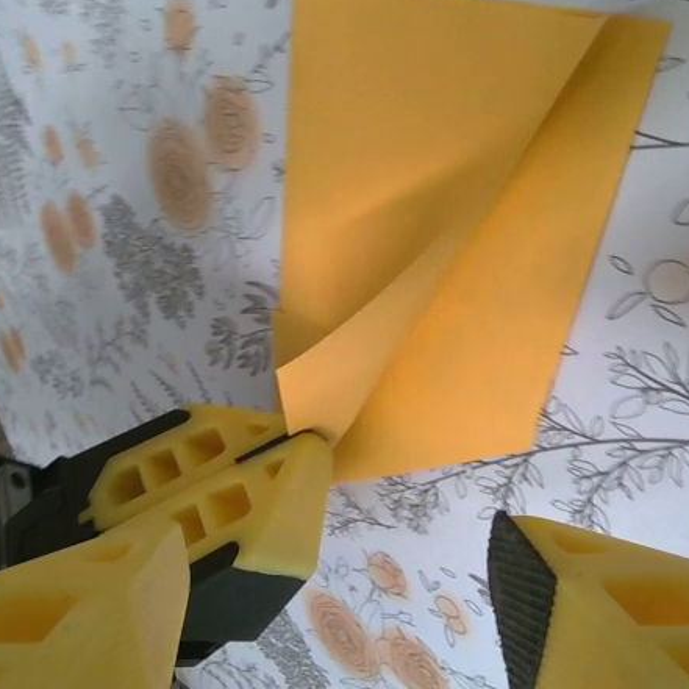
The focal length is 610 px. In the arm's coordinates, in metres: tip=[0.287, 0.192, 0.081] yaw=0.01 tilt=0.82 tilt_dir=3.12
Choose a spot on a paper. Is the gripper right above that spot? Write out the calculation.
Paper: at (452, 180)
Spot straight below the gripper: (566, 380)
Offset right in the picture ~ -0.033 m
Offset up in the picture ~ 0.040 m
Picture right, in the arm's axes = (cos(yaw), sin(yaw)) = (cos(0.01), sin(0.01)) = (1.000, 0.010)
Picture up, in the arm's axes = (-sin(yaw), cos(yaw)) = (-0.010, 1.000)
Move = offset right * picture right + offset up * picture up = -0.033 * (1.000, 0.010) + 0.040 * (-0.010, 1.000) = (-0.033, 0.040) m
Target = tip + move = (0.287, 0.192) + (-0.033, 0.040) = (0.254, 0.232) m
Length of the move = sqrt((-0.033)**2 + 0.040**2) = 0.052 m
Lined up (within 0.02 m)? 0.052 >= 0.02, so no
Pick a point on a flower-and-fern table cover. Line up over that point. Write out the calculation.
Flower-and-fern table cover: at (82, 94)
Spot straight below the gripper: (566, 380)
Offset right in the picture ~ -0.227 m
Offset up in the picture ~ 0.053 m
Picture right, in the arm's axes = (cos(yaw), sin(yaw)) = (cos(0.01), sin(0.01)) = (1.000, 0.010)
Picture up, in the arm's axes = (-sin(yaw), cos(yaw)) = (-0.010, 1.000)
Move = offset right * picture right + offset up * picture up = -0.227 * (1.000, 0.010) + 0.053 * (-0.010, 1.000) = (-0.228, 0.051) m
Target = tip + move = (0.287, 0.192) + (-0.228, 0.051) = (0.059, 0.243) m
Length of the move = sqrt((-0.228)**2 + 0.051**2) = 0.234 m
Lined up before moving (within 0.02 m)? 0.234 >= 0.02, so no
